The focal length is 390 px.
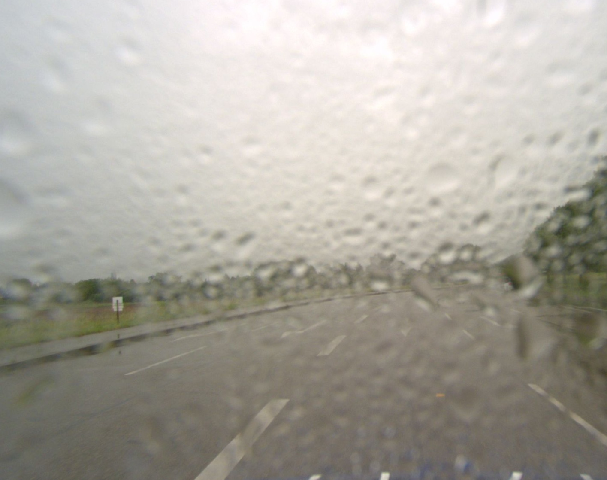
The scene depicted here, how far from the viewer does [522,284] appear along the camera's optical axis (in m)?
34.9

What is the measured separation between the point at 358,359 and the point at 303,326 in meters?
6.72

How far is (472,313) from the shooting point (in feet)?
51.5

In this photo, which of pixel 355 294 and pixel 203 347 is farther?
pixel 355 294

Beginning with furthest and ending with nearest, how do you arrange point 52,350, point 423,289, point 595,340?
point 423,289, point 52,350, point 595,340

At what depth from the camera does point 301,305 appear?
2858 cm

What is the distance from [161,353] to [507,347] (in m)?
8.71

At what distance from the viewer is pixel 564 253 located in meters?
50.4

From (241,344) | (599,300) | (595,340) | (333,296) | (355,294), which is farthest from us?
(355,294)

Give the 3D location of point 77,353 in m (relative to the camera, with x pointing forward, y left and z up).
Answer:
(11.33, 5.62, -3.00)

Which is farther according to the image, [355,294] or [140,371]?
[355,294]

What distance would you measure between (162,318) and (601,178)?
34.5m

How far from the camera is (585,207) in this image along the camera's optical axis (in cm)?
3026

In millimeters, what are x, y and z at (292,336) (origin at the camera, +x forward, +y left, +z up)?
(12157, 235, -3013)

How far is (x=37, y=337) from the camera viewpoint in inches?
582

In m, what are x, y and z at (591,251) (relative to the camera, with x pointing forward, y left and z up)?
(49.44, -41.81, -1.40)

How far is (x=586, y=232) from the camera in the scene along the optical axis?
34.5m

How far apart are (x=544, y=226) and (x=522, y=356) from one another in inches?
2316

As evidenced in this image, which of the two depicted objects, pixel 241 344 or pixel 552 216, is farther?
pixel 552 216

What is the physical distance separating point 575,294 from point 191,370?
2774 centimetres

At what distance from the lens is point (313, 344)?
33.9ft

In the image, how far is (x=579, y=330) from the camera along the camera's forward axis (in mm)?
10088

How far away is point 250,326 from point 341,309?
7.43 m
